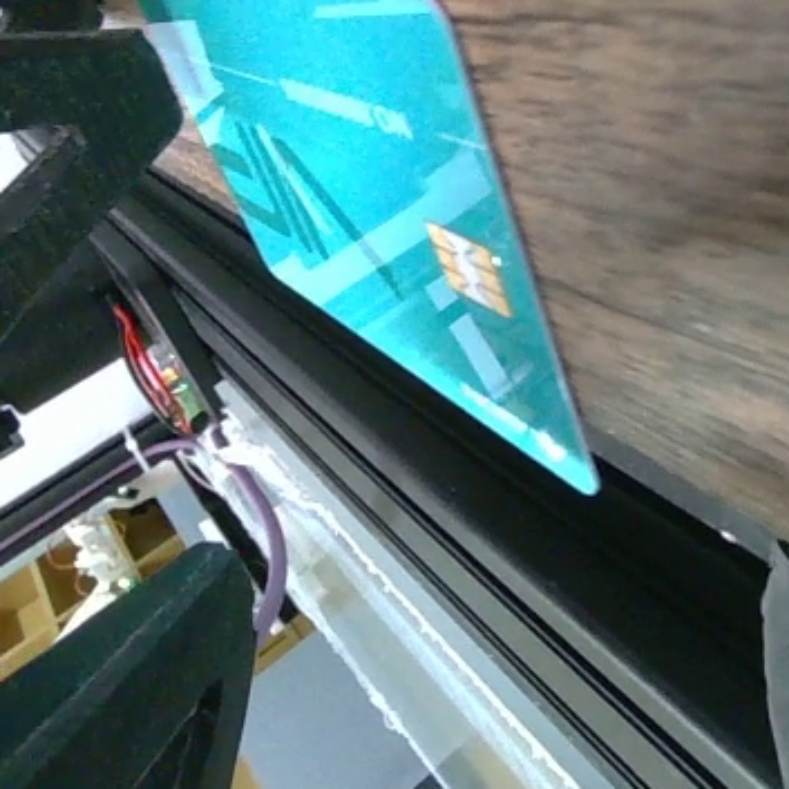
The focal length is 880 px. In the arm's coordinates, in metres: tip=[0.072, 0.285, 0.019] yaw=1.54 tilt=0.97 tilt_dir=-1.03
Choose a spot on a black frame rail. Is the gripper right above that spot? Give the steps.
Black frame rail: pixel (524, 508)
Where the gripper would land: (584, 536)
Error right in the picture: about -0.018 m
Error up in the picture: about -0.032 m (as if seen from straight overhead; perspective puts the point's pixel above the landing spot)
Picture right, in the arm's axes = (cos(yaw), sin(yaw)) = (cos(1.54), sin(1.54)) = (0.031, 1.000)
Picture up, in the arm's axes = (-sin(yaw), cos(yaw)) = (-1.000, 0.031)
Move = error right * picture right + error up * picture up = -0.018 * (0.031, 1.000) + (-0.032) * (-1.000, 0.031) = (0.031, -0.019) m
Goal = tip + move = (0.072, 0.285) + (0.031, -0.019) = (0.103, 0.266) m
Length of the move = sqrt(0.031^2 + (-0.019)^2) = 0.036 m
Lined up (within 0.02 m)? 0.036 >= 0.02, so no
